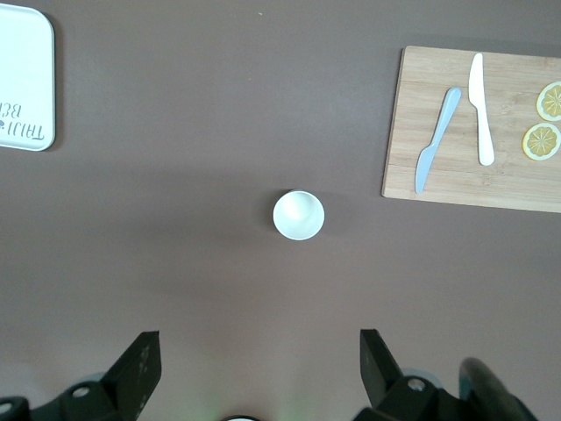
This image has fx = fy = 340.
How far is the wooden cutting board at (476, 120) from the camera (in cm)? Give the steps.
Actual size: about 23.9 cm
Edges: (470, 205), (482, 53)
Apparent size = sqrt((482 - 470)^2 + (205 - 53)^2) = 152 px
Depth = focal length * actual size / apparent size = 340 * 23.9 / 152 = 53.5 cm
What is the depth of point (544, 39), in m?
0.522
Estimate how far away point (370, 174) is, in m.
0.575
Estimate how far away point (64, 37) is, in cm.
54.0
